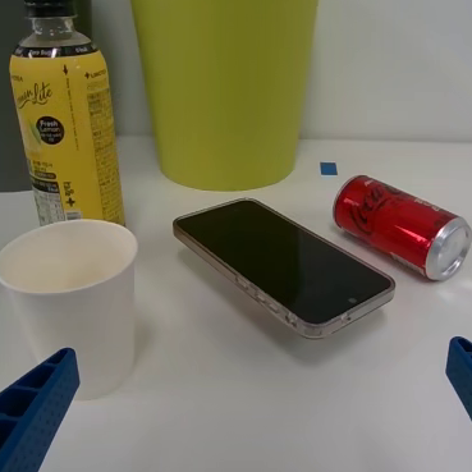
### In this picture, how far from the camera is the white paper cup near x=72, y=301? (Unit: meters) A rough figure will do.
About 0.24 m

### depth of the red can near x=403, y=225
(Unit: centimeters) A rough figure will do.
About 39 cm

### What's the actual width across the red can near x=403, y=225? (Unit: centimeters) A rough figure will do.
About 5 cm

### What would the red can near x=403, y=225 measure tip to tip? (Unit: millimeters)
About 115 mm

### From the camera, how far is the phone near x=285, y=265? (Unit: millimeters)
About 339 mm

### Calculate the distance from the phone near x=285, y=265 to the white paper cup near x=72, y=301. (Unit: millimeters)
About 146 mm

